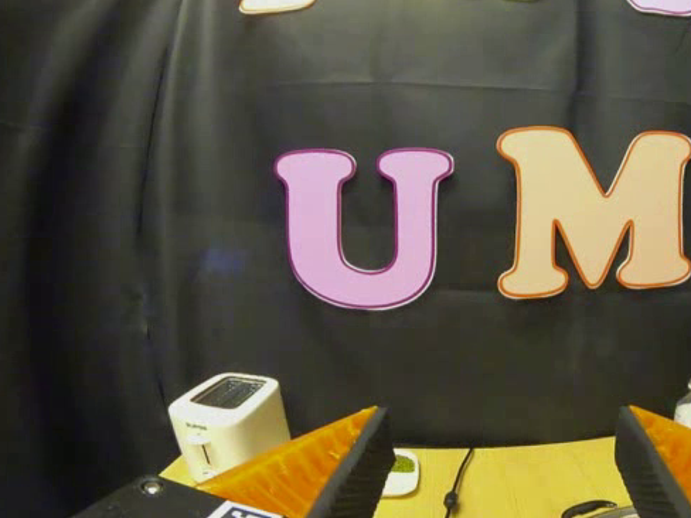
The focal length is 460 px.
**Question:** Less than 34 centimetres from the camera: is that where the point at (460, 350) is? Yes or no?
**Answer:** no

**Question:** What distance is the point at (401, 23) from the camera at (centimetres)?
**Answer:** 71.4 centimetres

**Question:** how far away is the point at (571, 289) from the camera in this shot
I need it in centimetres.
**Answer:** 67.4 centimetres

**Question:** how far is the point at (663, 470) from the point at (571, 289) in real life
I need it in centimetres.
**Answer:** 65.9 centimetres

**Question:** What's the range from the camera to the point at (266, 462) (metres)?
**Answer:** 0.116 metres

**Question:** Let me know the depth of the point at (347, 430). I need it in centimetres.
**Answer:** 13.8 centimetres

